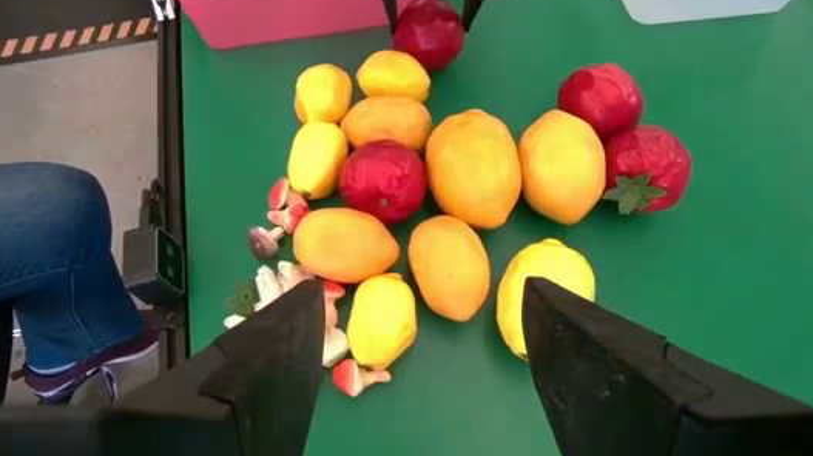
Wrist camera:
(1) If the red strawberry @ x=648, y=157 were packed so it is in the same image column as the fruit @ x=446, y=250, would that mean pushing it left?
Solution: Yes
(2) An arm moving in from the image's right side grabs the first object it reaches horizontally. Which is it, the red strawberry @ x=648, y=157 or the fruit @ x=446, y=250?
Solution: The red strawberry
